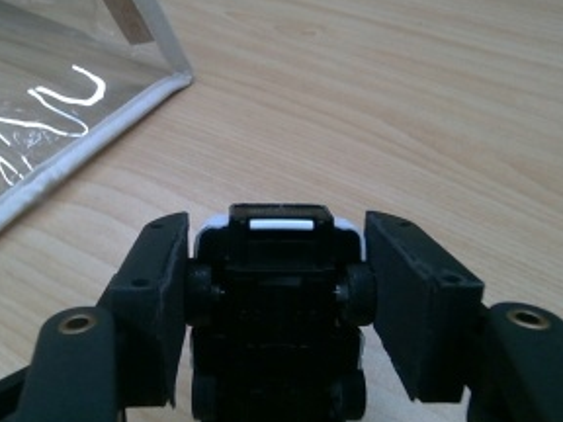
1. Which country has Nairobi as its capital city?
Nairobi is the capital city of Kenya.
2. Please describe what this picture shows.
A black two-fingered gripper holds a toy vehicle with its dark underside facing the camera, above a light wood-grain surface beside a clear, pale-edged container.
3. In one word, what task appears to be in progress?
Grasping
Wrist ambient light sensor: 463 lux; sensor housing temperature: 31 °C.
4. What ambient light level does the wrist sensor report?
It reports 463 lux.
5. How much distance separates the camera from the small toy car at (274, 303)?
3.6 in
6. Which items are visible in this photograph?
The photograph shows a black gripper, a toy vehicle, a transparent container with pale edging, and a light wooden surface.
